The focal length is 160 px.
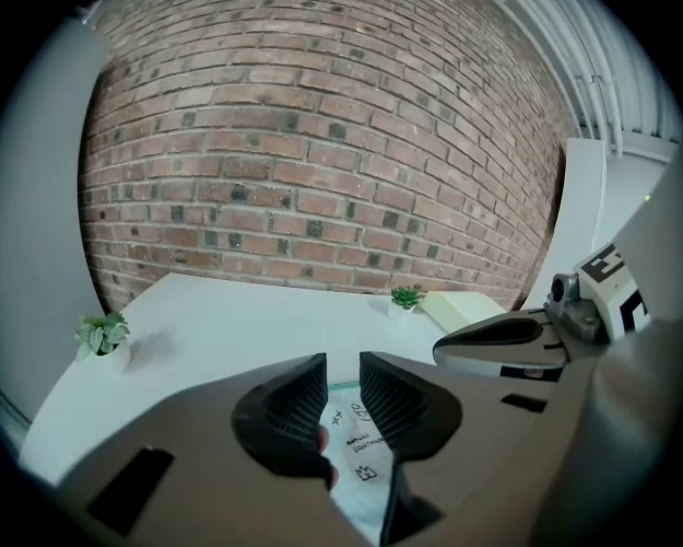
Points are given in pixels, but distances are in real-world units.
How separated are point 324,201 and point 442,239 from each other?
38.4cm

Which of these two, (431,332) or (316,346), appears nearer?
(316,346)

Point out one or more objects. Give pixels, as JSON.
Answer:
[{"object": "pouch", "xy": [361, 437]}]

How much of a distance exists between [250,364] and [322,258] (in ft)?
0.968

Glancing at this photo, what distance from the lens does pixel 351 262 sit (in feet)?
1.477

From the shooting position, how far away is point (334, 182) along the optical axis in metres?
0.356

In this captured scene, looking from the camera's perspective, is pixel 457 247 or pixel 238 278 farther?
pixel 457 247

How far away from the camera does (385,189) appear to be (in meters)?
0.384

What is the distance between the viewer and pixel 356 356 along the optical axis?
0.280 meters

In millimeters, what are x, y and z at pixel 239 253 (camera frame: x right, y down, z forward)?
(-259, -52, 381)

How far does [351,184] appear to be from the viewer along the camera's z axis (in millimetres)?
365

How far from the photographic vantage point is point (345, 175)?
1.162ft

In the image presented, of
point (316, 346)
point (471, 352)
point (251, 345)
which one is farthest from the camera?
point (316, 346)

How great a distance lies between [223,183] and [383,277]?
491 mm

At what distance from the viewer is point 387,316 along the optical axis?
41.3 centimetres

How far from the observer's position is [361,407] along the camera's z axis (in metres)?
0.187

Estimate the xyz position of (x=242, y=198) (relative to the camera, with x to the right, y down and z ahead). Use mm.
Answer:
(-230, -174, 330)

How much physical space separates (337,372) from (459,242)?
1.833 feet
